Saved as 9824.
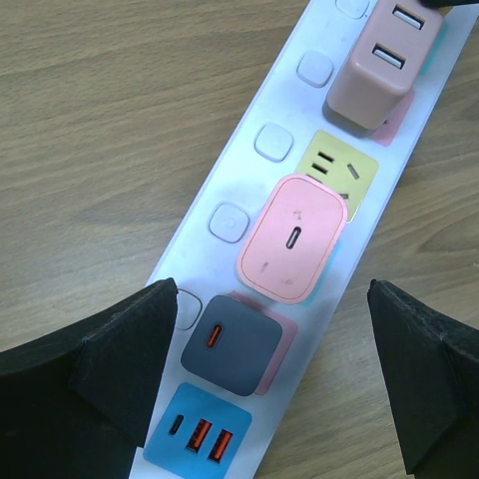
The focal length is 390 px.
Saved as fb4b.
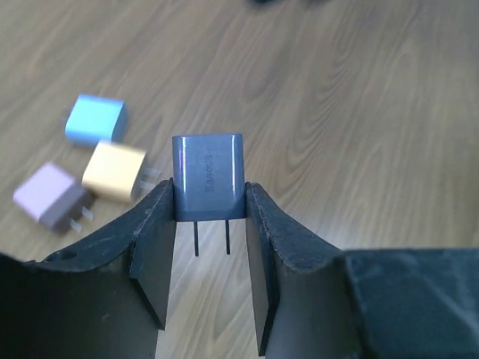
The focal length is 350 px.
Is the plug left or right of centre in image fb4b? left
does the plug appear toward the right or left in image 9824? right
